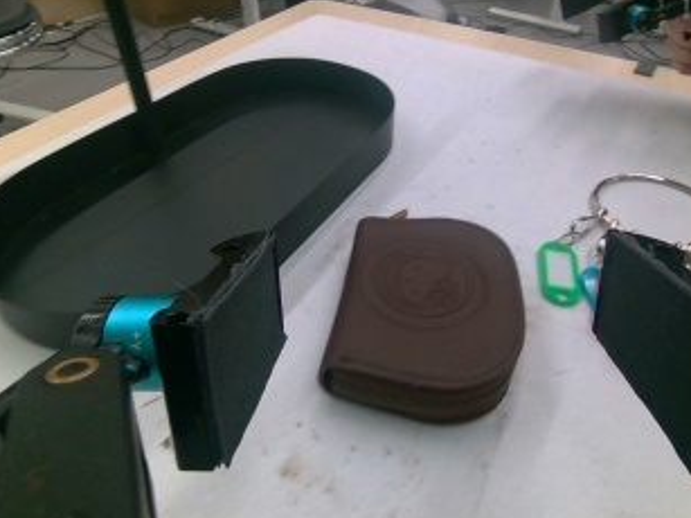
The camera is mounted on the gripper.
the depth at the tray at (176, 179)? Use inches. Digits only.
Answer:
13.5
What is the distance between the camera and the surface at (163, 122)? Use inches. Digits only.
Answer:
14.5
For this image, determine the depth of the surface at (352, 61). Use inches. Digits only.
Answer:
19.2
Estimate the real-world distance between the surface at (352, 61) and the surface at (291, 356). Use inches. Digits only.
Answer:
13.9
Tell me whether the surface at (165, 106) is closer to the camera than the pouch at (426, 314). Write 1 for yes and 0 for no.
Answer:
0
